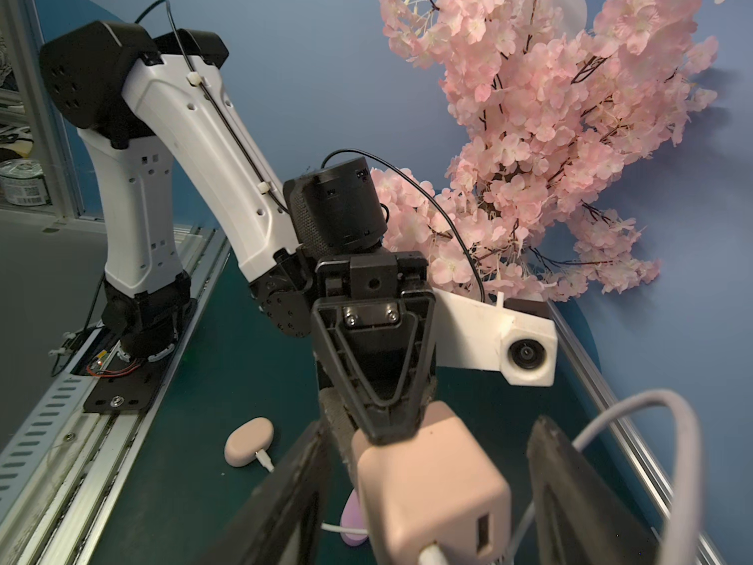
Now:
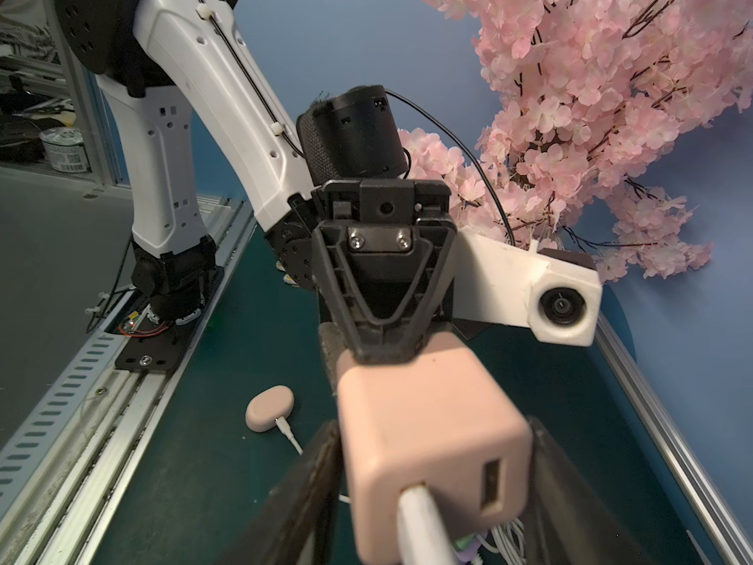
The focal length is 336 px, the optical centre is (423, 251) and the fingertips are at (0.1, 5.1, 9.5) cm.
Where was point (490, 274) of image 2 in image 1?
[465, 328]
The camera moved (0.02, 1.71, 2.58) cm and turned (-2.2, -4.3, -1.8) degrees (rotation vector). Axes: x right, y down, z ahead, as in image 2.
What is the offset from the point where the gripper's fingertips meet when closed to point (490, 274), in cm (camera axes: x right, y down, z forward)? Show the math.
In image 1: (465, 328)
Lens distortion: small, but non-square pixels can throw off triangulation
Depth ≈ 18.5 cm
Right of the camera = (x − centre x) × depth / focal length = (490 − 423) × 18.5 / 336 = 3.7 cm
Down from the camera = (y − centre y) × depth / focal length = (274 − 251) × 18.5 / 336 = 1.3 cm
Offset = (right, down, depth) − fingertips = (3.7, 1.3, 18.5) − (0.1, 5.1, 9.5) = (3.6, -3.8, 9.0) cm
If I closed now, would that point be between the fingertips? no
